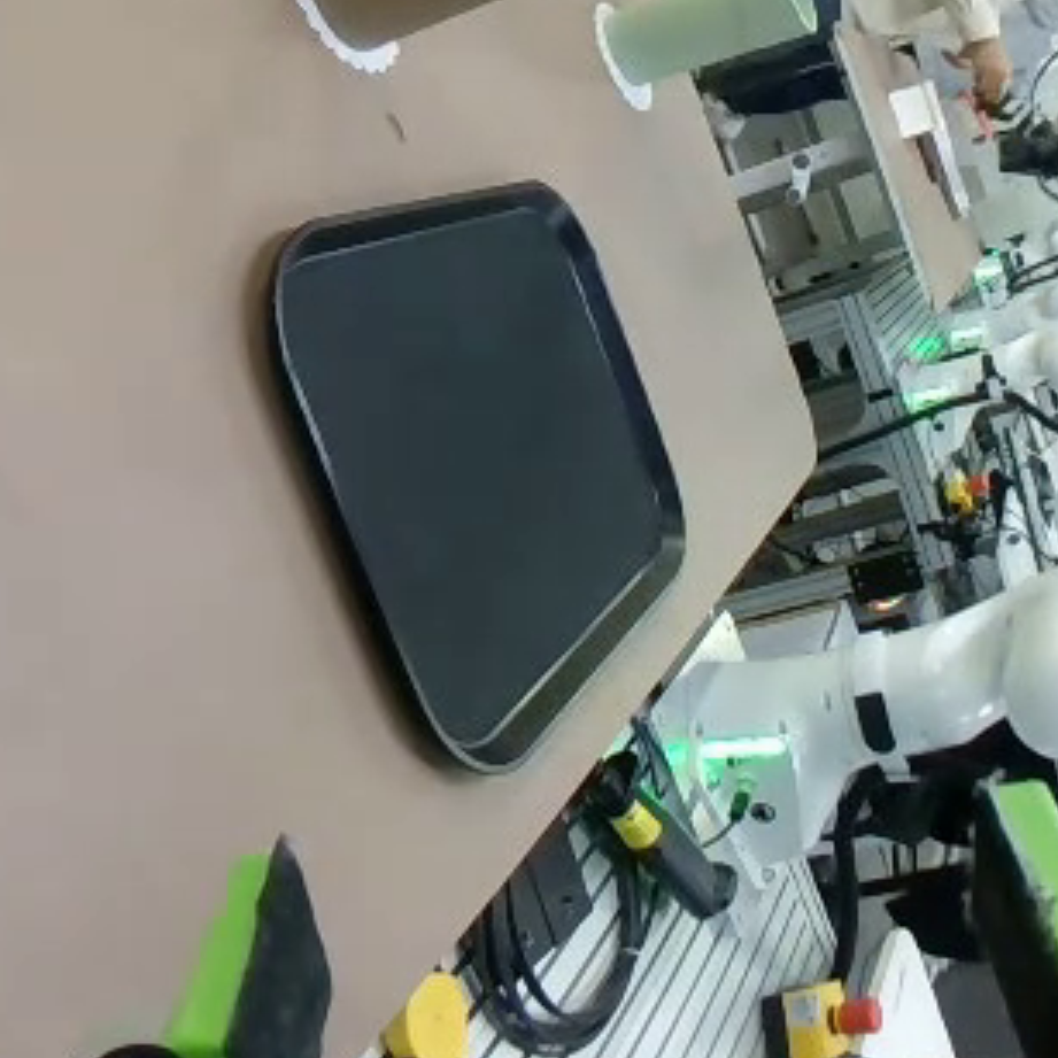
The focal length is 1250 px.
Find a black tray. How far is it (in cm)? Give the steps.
Position in the image: (473, 418)
Edge pixels: (397, 211), (575, 693)
Apparent size = sqrt((575 - 397)^2 + (693 - 211)^2) = 514 px
Real size ≈ 26.2 cm
Depth = focal length * real size / apparent size = 1250 * 26.2 / 514 = 63.7 cm
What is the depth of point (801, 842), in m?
1.05
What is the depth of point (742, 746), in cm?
102.5
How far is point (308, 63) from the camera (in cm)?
58.8
